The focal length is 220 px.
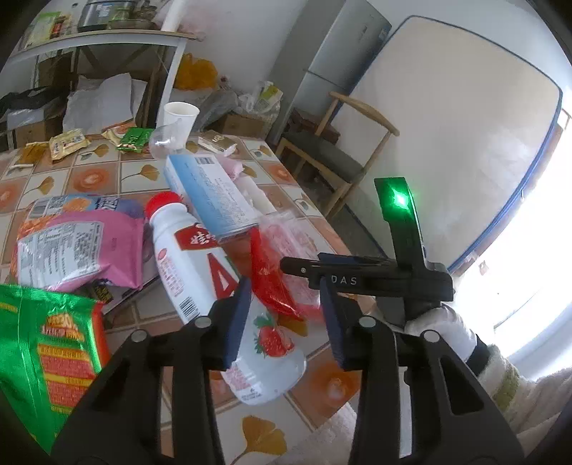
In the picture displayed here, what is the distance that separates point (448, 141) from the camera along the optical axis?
98.7cm

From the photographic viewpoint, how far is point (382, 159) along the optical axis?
4.470 ft

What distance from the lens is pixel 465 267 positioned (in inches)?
60.65

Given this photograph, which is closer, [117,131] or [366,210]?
[117,131]

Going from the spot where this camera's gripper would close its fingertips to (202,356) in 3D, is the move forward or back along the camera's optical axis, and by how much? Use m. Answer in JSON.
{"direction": "back", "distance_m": 0.070}

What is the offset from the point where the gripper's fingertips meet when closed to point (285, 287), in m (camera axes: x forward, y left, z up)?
(0.081, 0.002, -0.024)

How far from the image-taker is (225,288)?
147mm

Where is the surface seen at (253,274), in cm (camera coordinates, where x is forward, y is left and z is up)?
(21.1, 3.4, -4.6)

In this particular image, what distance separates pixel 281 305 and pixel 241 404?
105mm

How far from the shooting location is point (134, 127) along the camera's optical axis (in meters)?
0.315

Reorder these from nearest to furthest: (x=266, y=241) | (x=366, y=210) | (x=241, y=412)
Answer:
(x=241, y=412)
(x=266, y=241)
(x=366, y=210)

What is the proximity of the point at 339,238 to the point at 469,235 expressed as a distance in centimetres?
105.2

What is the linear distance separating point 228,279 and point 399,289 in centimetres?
12.8

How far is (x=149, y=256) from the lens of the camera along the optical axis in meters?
0.171

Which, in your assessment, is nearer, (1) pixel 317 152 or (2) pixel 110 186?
(2) pixel 110 186

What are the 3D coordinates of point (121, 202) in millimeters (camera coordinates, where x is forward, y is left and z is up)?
(174, 166, 25)

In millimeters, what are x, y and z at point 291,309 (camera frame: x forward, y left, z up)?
(207, -4, -81)

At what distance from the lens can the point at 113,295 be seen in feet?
0.444

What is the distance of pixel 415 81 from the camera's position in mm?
1098

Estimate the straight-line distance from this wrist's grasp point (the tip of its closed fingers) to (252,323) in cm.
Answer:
3.9

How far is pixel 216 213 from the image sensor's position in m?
0.219

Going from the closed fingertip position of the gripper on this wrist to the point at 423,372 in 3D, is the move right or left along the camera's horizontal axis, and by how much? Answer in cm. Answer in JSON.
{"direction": "right", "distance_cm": 4.8}

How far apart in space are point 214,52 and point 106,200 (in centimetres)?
202.9

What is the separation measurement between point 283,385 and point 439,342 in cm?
10.4

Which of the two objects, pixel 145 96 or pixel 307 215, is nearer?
pixel 307 215

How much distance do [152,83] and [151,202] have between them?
146.0cm

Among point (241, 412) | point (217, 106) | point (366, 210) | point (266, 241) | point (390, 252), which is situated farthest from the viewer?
point (366, 210)
